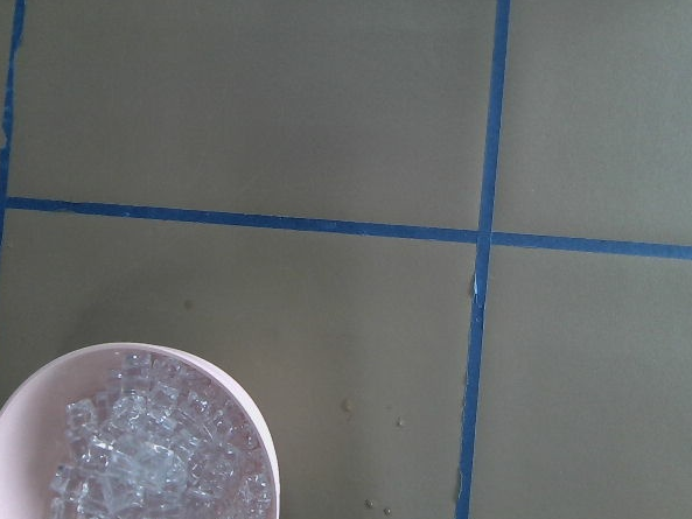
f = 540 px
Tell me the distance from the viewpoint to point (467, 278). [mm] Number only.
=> 423
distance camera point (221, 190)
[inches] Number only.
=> 17.4
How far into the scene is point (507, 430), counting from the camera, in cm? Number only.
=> 41.9
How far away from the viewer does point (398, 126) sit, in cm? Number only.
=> 42.9
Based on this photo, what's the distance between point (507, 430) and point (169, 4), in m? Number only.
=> 0.440
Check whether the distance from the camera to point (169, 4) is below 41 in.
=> yes
